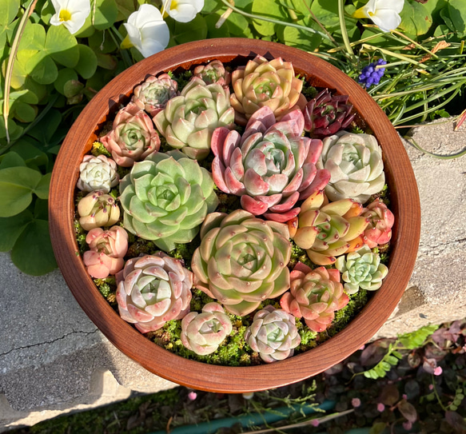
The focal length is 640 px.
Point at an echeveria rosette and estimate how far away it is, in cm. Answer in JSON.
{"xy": [268, 165], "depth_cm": 40.2}
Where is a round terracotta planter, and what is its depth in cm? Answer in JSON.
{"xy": [193, 368], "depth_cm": 41.3}
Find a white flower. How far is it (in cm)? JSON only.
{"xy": [146, 31], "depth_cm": 48.6}
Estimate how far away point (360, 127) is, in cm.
47.3
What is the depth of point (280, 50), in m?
0.474
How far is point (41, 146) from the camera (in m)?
0.593
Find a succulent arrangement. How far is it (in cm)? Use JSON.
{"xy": [234, 212], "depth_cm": 40.9}
